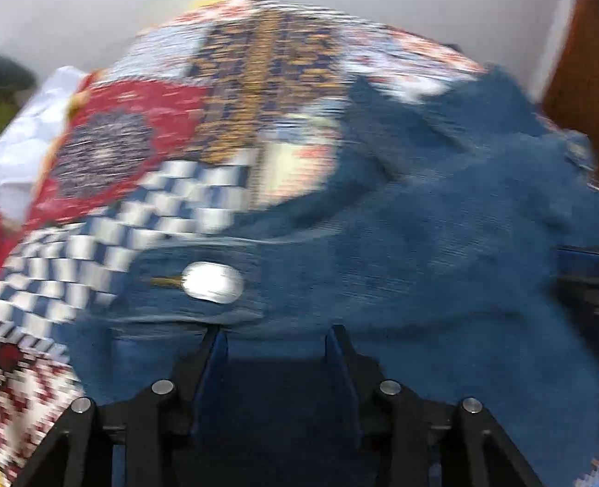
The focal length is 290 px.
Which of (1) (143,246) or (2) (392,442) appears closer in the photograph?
(2) (392,442)

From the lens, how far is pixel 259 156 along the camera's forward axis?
0.185m

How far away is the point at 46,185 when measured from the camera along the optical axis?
0.198 metres

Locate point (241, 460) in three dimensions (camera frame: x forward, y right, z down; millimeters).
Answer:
(90, -22, 89)

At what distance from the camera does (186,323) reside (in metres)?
0.119

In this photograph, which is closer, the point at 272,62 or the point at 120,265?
the point at 120,265

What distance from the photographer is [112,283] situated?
14.3 cm

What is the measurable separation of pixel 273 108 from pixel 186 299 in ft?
0.695

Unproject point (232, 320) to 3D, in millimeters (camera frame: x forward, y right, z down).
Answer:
(120, -30, 34)

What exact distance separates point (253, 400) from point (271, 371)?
1.5 cm

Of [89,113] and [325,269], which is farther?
[89,113]

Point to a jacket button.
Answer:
[213,282]

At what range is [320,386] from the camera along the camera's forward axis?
110 millimetres

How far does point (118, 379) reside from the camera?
0.355ft

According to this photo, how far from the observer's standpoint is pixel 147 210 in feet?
0.536

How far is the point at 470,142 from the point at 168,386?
0.205 meters

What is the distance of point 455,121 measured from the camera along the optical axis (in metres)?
0.165

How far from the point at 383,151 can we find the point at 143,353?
16.1cm
